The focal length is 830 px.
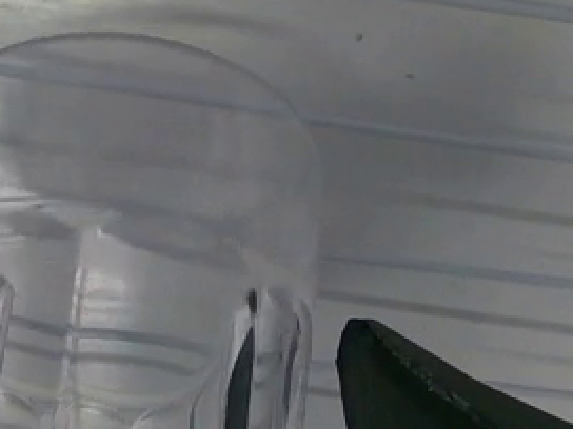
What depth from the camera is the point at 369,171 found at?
0.215 m

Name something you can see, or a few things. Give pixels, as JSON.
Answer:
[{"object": "clear glass tumbler", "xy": [95, 356]}]

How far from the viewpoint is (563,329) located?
0.236m

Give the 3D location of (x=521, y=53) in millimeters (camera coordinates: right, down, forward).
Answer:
(55, -38, 209)

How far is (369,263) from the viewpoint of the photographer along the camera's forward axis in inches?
8.78

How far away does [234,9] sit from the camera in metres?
0.197

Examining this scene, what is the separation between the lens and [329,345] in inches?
9.03

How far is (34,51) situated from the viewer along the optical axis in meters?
0.192

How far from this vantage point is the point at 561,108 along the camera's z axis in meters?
0.215

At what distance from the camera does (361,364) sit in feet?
0.459
